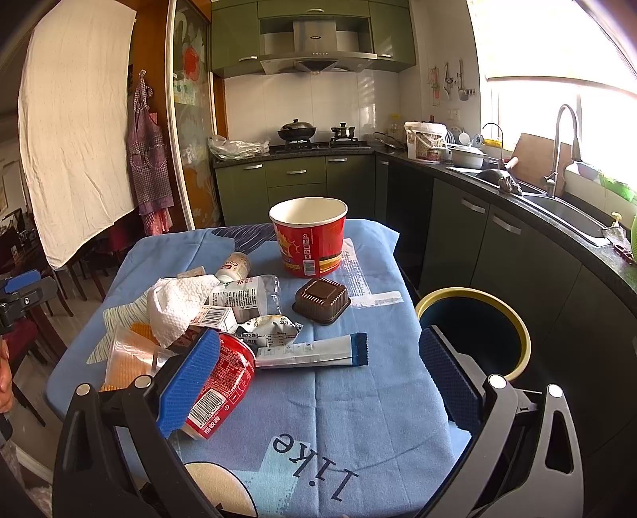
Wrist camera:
**Question:** What gripper opening do I need for the brown plastic tray at (323, 299)? Spell it out.
**Answer:** seventy millimetres

**Question:** Which has the larger depth value, the brown plastic tray at (323, 299) or the yellow-rimmed trash bin at (474, 331)?
**Answer:** the yellow-rimmed trash bin

**Question:** Find the distance between the long white-blue wrapper at (315, 353) and the camera. Spell it out.
**Answer:** two hundred forty-nine millimetres

**Question:** What is the true 3D distance from the yellow-rimmed trash bin at (474, 331) to the red can at (221, 383)? Spell it out.
**Answer:** four hundred eighty-two millimetres

**Question:** What's the depth of the red can at (221, 383) in this frame? Spell it out.
**Answer:** one hundred ninety-four millimetres

